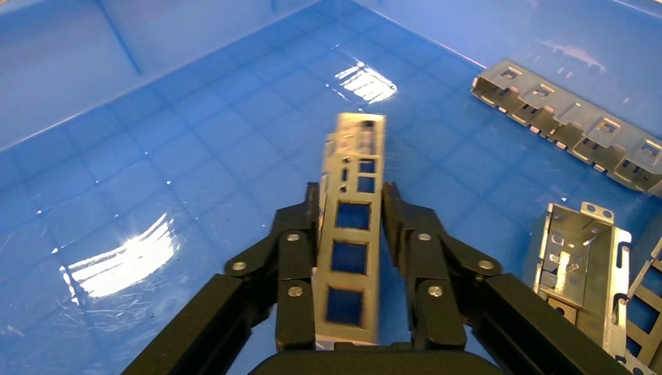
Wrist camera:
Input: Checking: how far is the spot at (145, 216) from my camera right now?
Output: 246 mm
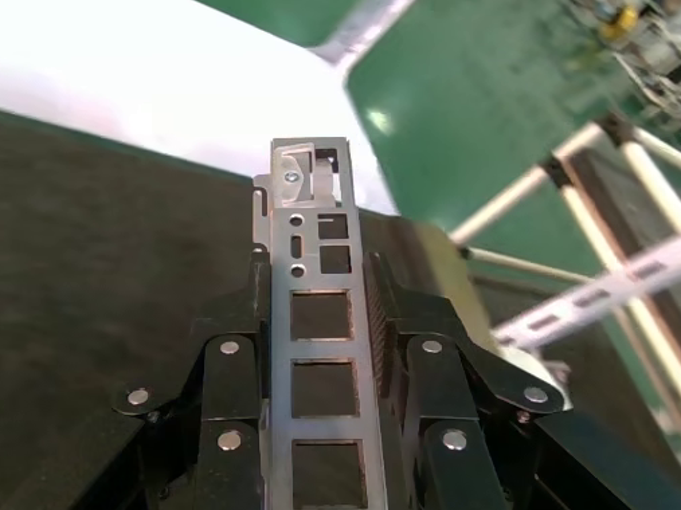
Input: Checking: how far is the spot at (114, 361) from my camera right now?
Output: 244 mm
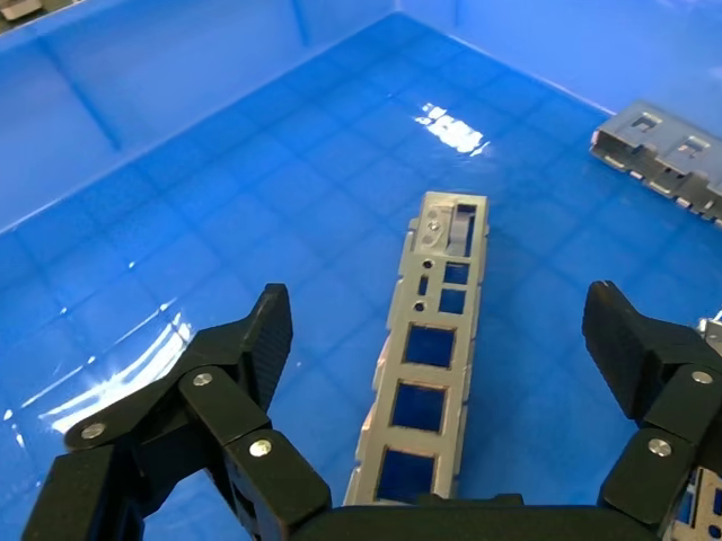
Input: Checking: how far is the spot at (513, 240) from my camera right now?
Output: 279 mm
